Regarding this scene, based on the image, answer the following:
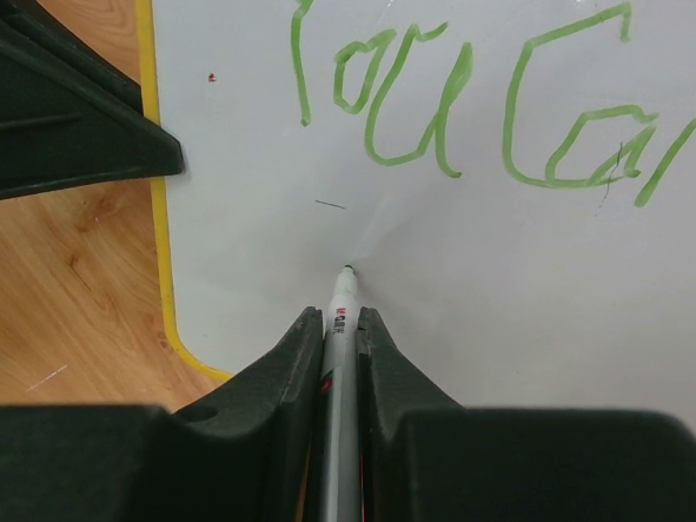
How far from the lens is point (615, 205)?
15.6 centimetres

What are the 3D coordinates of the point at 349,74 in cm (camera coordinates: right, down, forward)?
(0.0, -5.8, 15.6)

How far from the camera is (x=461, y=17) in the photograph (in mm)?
140

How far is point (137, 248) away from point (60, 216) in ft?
0.17

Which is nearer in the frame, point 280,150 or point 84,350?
point 280,150

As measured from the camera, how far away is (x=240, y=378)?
0.313 feet

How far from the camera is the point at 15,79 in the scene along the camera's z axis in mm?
165

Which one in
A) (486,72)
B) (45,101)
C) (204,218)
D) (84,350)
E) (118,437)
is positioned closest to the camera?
(118,437)

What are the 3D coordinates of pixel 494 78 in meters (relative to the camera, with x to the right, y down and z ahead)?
(0.043, -0.053, 0.146)

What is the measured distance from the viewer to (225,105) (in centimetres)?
17.1

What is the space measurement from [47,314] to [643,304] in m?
0.29

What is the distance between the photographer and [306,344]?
0.12m

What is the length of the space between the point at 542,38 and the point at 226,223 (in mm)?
126

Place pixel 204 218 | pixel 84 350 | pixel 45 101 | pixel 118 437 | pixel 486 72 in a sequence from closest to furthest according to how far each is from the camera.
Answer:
pixel 118 437 → pixel 486 72 → pixel 45 101 → pixel 204 218 → pixel 84 350

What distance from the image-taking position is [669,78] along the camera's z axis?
135 millimetres

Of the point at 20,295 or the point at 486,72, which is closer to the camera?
the point at 486,72

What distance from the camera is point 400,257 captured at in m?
0.18

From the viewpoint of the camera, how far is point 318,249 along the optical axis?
19.3 cm

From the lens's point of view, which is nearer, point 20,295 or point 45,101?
point 45,101

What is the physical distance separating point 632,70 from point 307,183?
10.5 cm

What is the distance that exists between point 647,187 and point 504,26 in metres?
0.07

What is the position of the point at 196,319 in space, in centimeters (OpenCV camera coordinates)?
(-6.8, 2.6, 22.8)

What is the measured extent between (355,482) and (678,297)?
0.452ft
